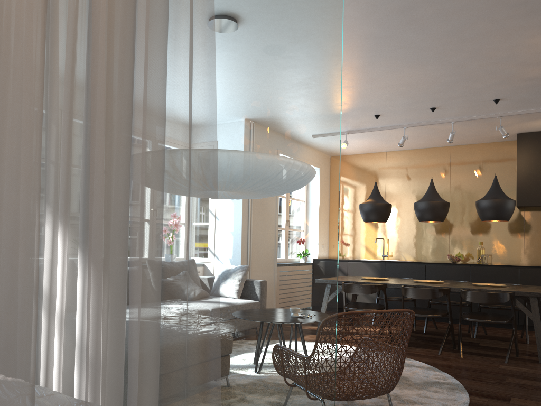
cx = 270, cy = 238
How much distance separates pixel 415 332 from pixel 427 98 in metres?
2.90

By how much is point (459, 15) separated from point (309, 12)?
207cm

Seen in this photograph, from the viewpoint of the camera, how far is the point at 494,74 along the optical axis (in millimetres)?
4546

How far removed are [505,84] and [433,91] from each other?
0.70 metres

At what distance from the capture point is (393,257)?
26.5 feet

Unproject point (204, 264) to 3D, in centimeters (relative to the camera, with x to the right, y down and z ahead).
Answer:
(-16, 6, 114)

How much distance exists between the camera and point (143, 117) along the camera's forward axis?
3.05ft

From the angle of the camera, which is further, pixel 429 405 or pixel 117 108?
pixel 429 405

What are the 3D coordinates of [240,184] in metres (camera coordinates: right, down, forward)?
(-0.13, -0.24, 2.08)

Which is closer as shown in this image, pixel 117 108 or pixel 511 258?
pixel 117 108

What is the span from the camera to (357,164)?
846 cm

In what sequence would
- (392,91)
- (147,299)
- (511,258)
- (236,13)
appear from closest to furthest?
(147,299) < (236,13) < (392,91) < (511,258)

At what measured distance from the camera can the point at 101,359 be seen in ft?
2.74

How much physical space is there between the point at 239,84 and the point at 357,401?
2241mm

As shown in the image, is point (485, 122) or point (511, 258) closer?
point (485, 122)

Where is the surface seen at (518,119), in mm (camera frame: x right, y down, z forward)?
(3204, -1536, 6036)

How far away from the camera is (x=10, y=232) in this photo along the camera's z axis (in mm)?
692

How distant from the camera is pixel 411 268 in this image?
722cm

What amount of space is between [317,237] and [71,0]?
1251 mm

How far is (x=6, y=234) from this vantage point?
2.26 feet

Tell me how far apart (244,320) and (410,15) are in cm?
270

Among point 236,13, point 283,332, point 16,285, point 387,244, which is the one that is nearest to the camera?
point 16,285

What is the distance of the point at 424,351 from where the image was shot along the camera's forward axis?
4894mm
